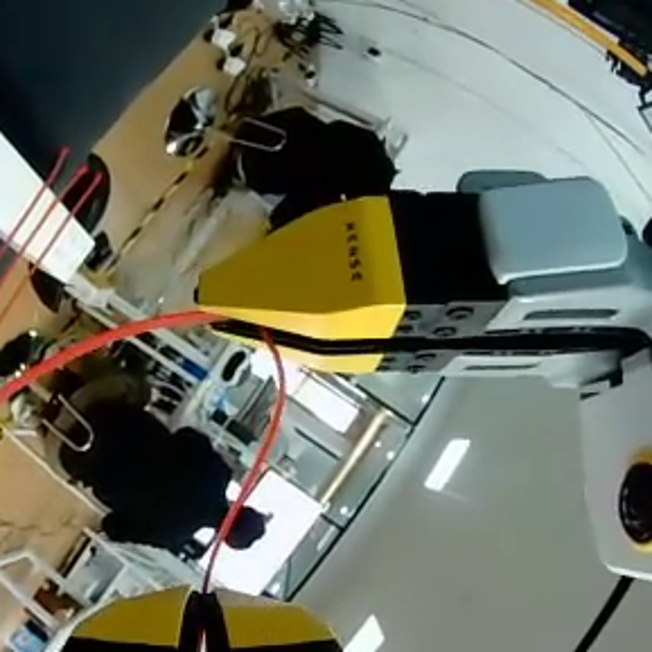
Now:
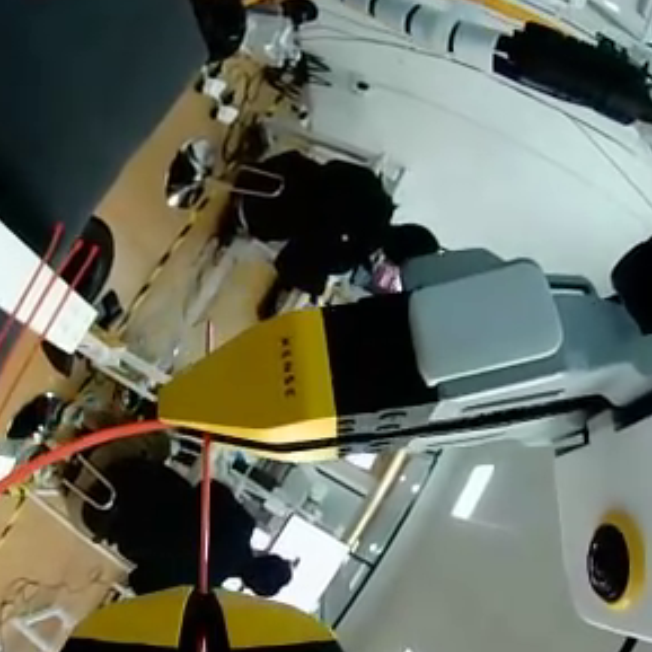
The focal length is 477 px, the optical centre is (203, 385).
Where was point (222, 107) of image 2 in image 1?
[229, 58]
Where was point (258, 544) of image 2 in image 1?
[233, 496]
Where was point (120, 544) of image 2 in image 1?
[95, 487]
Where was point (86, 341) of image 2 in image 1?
[74, 280]
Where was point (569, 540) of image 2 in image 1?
[595, 482]
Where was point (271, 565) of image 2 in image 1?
[245, 516]
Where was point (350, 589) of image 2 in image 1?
[318, 551]
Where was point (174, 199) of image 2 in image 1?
[173, 146]
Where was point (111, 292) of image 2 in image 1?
[103, 232]
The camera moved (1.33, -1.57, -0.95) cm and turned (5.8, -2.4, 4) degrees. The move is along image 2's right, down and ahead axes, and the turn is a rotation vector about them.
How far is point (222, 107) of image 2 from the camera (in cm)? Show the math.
In image 1: (229, 58)
Lens distortion: too large to triangulate
Depth by eye ~ 190.9 cm
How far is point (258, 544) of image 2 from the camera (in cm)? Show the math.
In image 1: (233, 496)
Lens distortion: too large to triangulate
Depth by eye ~ 222.6 cm
